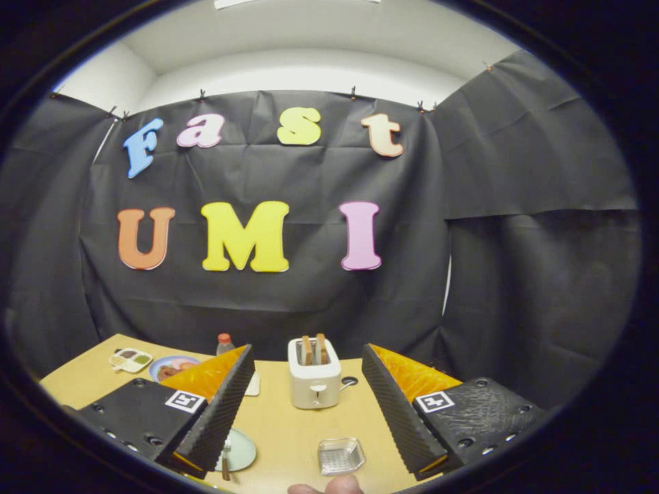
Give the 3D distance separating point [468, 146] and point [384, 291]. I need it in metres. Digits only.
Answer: 0.853
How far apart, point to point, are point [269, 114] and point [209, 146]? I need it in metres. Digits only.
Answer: 0.341
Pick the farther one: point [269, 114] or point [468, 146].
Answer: point [269, 114]
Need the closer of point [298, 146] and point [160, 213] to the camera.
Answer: point [160, 213]
